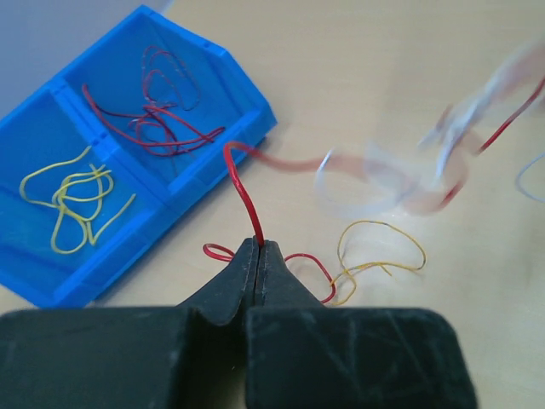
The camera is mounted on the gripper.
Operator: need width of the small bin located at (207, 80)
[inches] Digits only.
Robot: 5.9
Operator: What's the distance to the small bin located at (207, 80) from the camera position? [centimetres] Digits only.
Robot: 41.3
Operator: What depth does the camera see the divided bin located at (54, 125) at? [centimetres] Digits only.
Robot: 42.9
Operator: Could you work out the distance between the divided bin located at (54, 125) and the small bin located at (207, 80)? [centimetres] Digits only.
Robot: 21.1
